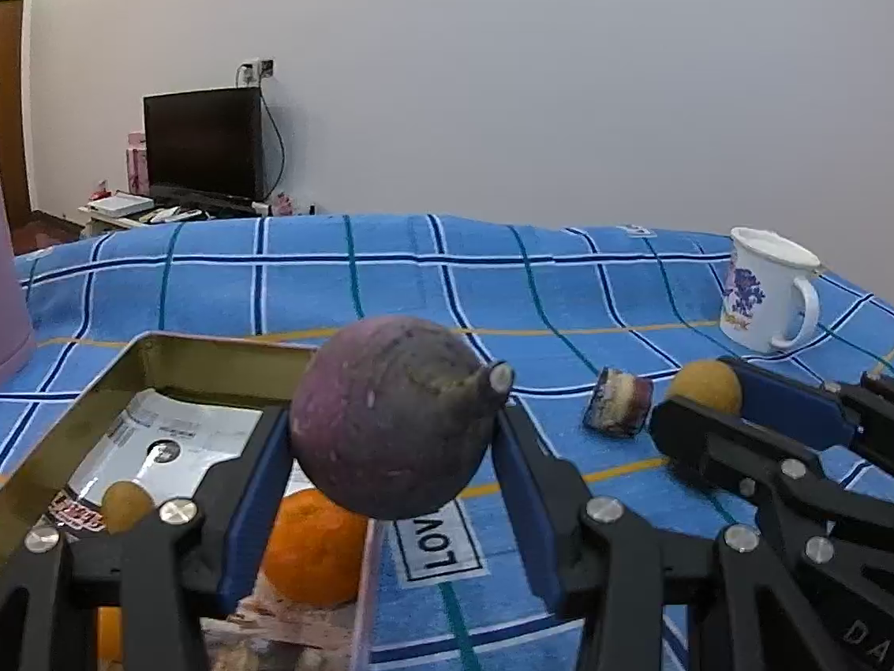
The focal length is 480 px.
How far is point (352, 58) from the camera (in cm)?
150.2
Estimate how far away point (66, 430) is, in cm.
17.9
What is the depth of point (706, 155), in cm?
106.1
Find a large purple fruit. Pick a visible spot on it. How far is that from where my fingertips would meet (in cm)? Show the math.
Where the fingertips would meet: at (391, 421), depth: about 13.1 cm
Large purple fruit: at (394, 405), depth: about 9.7 cm
Forward = object depth - fingertip depth = 9.7 - 13.1 = -3.4 cm
Right of the fingertips: about 0.1 cm
Down from the fingertips: about -1.2 cm
Distance = sqrt(forward^2 + right^2 + down^2) = sqrt((-3.4)^2 + 0.1^2 + (-1.2)^2) = 3.6 cm
